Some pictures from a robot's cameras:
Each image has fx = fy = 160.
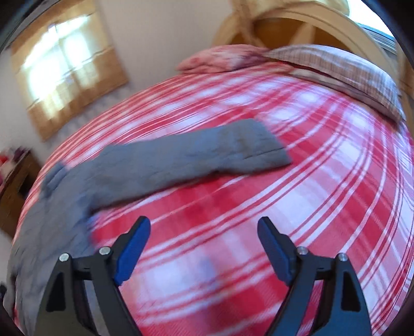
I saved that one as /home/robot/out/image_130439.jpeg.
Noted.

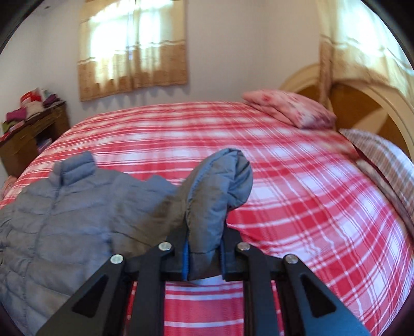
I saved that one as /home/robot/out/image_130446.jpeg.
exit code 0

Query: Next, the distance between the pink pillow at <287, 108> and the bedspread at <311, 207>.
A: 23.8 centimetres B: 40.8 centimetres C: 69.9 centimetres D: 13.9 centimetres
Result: C
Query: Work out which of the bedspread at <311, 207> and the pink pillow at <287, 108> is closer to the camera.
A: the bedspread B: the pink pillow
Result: A
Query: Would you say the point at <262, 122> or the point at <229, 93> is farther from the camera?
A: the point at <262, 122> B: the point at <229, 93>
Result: B
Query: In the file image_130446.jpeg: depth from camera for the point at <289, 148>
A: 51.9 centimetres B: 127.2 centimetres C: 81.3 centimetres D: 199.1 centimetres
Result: A
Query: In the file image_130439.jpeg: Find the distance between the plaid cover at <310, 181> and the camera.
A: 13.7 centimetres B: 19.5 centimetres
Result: B
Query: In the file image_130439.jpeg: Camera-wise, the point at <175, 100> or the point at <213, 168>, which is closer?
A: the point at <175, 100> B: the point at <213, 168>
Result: B
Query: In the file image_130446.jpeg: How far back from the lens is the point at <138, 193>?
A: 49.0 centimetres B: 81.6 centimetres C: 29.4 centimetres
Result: C
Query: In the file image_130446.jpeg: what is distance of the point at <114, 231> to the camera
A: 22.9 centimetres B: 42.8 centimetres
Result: A
